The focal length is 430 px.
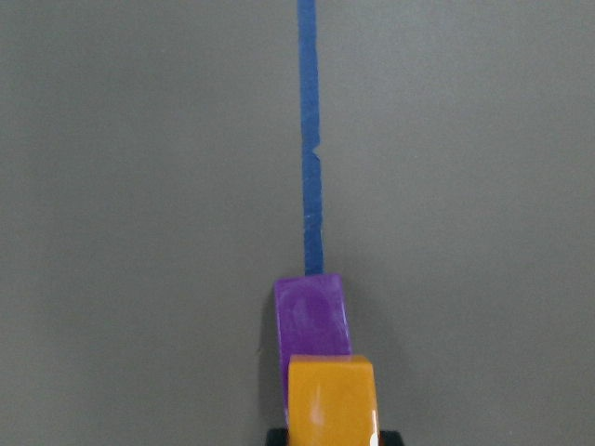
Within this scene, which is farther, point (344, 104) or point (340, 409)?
point (344, 104)

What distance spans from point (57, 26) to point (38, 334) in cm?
16.1

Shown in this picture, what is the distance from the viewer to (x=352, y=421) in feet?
0.50

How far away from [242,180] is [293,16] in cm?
9.3

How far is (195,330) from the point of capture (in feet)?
0.70

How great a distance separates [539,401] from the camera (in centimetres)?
21.1

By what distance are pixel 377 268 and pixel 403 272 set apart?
0.50 inches

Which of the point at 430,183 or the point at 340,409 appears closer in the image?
the point at 340,409

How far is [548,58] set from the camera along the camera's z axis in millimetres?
229

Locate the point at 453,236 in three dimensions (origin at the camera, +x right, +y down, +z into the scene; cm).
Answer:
(7.9, 0.8, 21.9)

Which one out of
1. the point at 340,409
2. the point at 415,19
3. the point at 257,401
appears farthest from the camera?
the point at 415,19

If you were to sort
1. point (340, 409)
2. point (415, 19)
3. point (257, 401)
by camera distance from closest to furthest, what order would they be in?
1. point (340, 409)
2. point (257, 401)
3. point (415, 19)

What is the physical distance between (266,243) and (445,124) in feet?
0.37

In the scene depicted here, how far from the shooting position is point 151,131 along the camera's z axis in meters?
0.22

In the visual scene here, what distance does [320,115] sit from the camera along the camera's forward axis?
8.86 inches

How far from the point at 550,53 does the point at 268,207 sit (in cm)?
17.2

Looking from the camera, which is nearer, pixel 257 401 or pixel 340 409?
pixel 340 409

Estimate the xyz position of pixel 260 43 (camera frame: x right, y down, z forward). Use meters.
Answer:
(-0.020, -0.095, 0.229)

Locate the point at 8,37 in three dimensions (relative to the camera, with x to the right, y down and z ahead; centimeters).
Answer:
(-15.4, -9.8, 22.7)

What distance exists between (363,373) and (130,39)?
20.2 cm

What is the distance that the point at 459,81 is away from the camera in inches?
8.96

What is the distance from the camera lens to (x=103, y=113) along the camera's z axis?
0.22 meters

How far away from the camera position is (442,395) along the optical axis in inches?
8.29
